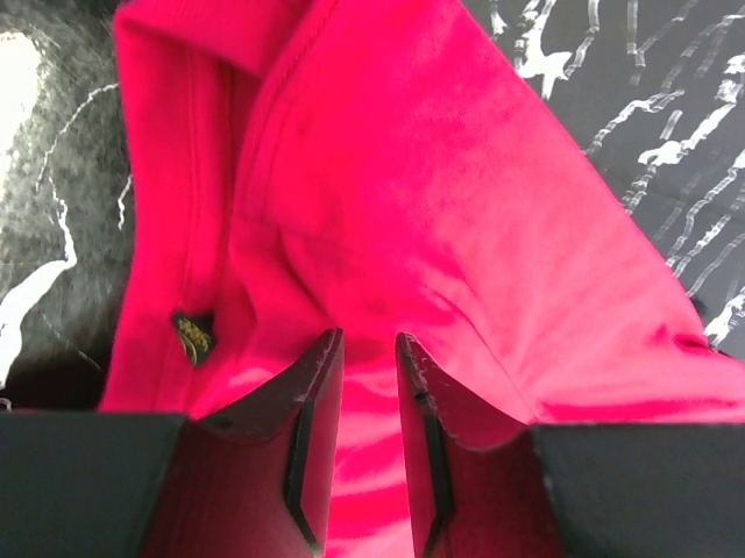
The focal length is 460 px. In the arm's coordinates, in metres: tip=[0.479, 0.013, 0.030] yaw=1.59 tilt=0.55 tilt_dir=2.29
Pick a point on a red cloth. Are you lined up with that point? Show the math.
Red cloth: pixel (347, 165)
Where the gripper would land: (363, 335)
Gap right in the picture ≈ -0.002 m
Gap up in the picture ≈ 0.055 m
Picture right, in the arm's axes = (cos(yaw), sin(yaw)) = (cos(1.59), sin(1.59)) = (-0.019, 1.000)
Picture up, in the arm's axes = (-sin(yaw), cos(yaw)) = (-1.000, -0.019)
Move = gap right · picture right + gap up · picture up = -0.002 · (-0.019, 1.000) + 0.055 · (-1.000, -0.019) = (-0.055, -0.003) m
New position = tip + move = (0.479, 0.013) + (-0.055, -0.003) = (0.424, 0.010) m
Distance to move = √((-0.055)² + (-0.003)²) = 0.055 m
Lined up (within 0.02 m)? 0.055 ≥ 0.02, so no
